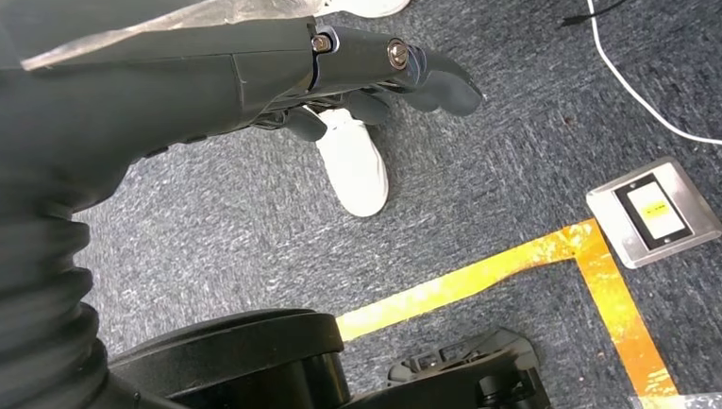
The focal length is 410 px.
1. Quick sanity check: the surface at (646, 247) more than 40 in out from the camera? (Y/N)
N.
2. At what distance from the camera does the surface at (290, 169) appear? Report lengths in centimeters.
About 80.1 cm from the camera.
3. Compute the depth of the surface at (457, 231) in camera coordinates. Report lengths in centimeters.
Roughly 62.4 cm.
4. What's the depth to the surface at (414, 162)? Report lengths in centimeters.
Its depth is about 67.9 cm.
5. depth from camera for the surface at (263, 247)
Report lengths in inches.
The depth is 31.5 in.
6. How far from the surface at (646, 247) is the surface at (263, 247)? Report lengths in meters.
Just about 0.622 m.
